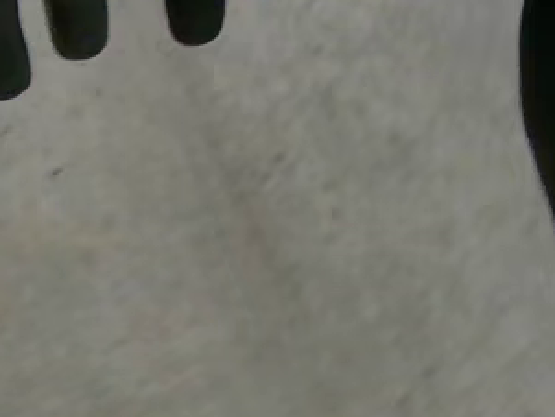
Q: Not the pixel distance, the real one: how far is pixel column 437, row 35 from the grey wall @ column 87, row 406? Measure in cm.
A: about 52.9 cm
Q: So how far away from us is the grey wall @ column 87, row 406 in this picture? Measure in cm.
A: about 63.5 cm
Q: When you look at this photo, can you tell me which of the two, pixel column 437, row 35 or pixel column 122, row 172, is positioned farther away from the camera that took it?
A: pixel column 437, row 35
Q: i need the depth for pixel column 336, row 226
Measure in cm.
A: about 73.8 cm
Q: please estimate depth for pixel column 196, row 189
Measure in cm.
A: about 70.7 cm
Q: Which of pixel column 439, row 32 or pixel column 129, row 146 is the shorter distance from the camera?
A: pixel column 129, row 146
